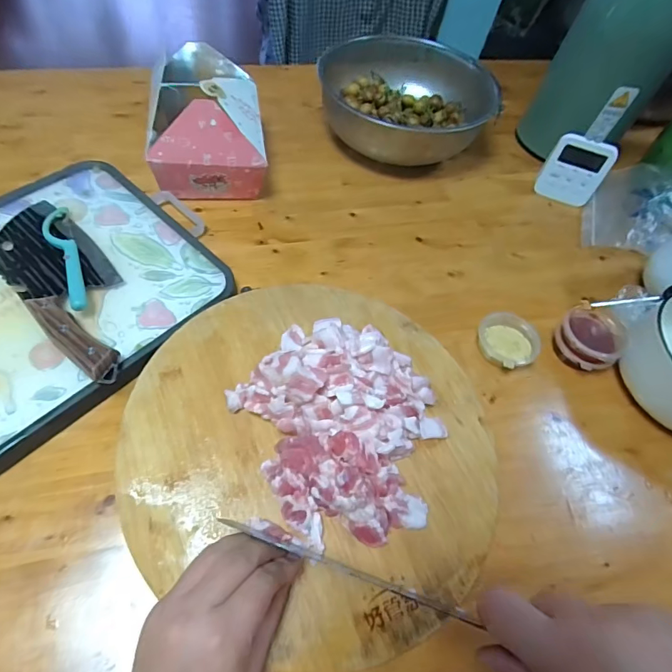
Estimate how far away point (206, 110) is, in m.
0.49
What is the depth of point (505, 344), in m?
0.44
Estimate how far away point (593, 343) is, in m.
0.44
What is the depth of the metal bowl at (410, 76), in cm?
63.8
